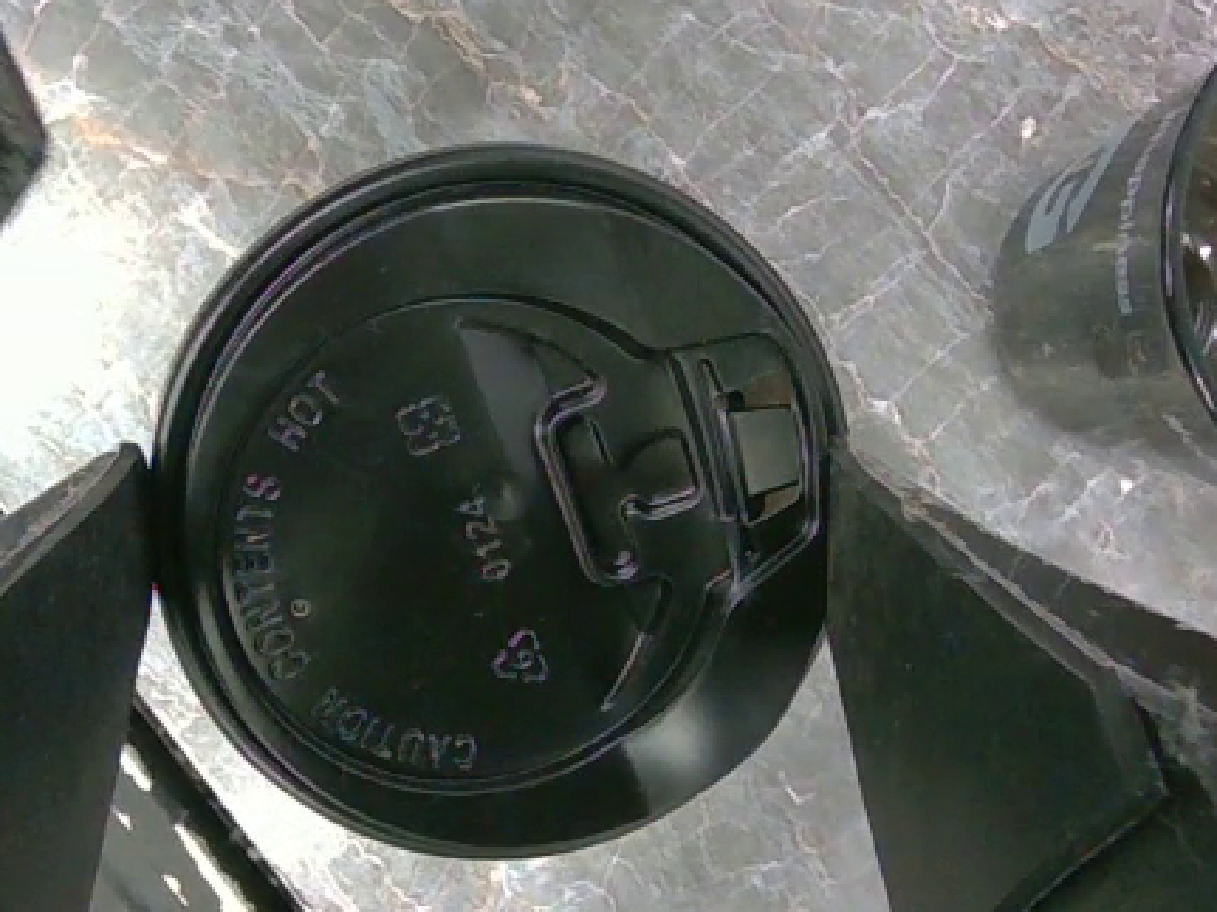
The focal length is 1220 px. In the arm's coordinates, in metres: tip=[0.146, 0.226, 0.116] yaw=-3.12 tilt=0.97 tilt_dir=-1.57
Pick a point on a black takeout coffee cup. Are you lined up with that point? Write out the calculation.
Black takeout coffee cup: pixel (441, 619)
Going straight down, the gripper lands at: (489, 477)
Offset right in the image ≈ -0.005 m
Offset up in the image ≈ -0.017 m
Image right, in the arm's axes = (cos(yaw), sin(yaw)) = (cos(-3.12), sin(-3.12)) = (-1.000, -0.022)
Image up, in the arm's axes = (-sin(yaw), cos(yaw)) = (0.022, -1.000)
Move = offset right × image right + offset up × image up = -0.005 × (-1.000, -0.022) + (-0.017) × (0.022, -1.000) = (0.005, 0.017) m
New position = tip + move = (0.146, 0.226) + (0.005, 0.017) = (0.151, 0.243) m
Distance to move = √(0.005² + 0.017²) = 0.018 m
Lined up (within 0.02 m)? 0.018 < 0.02, so yes
